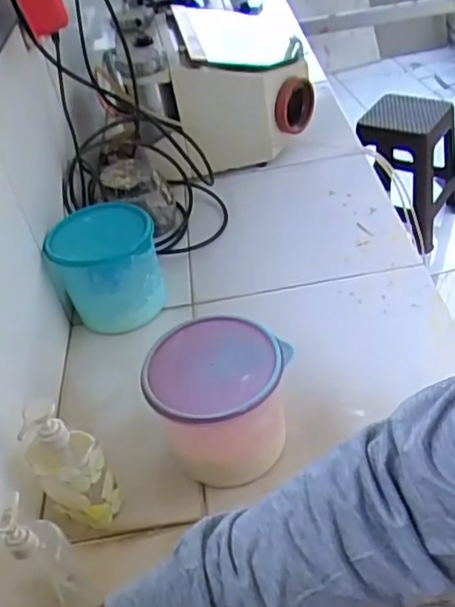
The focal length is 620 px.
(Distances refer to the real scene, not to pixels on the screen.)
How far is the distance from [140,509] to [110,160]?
786 mm

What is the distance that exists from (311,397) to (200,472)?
20.5 centimetres

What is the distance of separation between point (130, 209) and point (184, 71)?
1.051ft

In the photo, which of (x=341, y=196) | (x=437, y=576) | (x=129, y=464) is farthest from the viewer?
(x=341, y=196)

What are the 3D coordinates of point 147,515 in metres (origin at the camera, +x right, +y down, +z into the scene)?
(-0.098, 0.260, 0.766)

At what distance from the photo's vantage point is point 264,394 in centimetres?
69.1

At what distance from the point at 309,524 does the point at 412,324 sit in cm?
59.2

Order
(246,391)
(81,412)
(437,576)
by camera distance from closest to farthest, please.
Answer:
(437,576) → (246,391) → (81,412)

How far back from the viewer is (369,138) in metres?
1.97

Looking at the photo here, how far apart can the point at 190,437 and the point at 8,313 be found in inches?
17.28

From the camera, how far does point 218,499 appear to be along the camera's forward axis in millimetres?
776

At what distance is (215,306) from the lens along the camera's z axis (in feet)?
3.38

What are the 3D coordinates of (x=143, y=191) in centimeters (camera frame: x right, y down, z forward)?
(-15.3, -20.4, 114.3)

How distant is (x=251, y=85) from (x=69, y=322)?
583 mm

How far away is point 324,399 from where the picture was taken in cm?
88.3

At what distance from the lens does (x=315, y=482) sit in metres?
0.43

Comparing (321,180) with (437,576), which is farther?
(321,180)

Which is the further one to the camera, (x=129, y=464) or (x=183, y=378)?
(x=129, y=464)

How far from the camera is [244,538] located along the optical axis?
0.42 metres

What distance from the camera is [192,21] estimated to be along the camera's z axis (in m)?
1.49

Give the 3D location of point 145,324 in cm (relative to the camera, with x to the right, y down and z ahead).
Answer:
(-13.0, 3.4, 99.7)

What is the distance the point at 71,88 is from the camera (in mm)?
1366

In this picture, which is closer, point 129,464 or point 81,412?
point 129,464
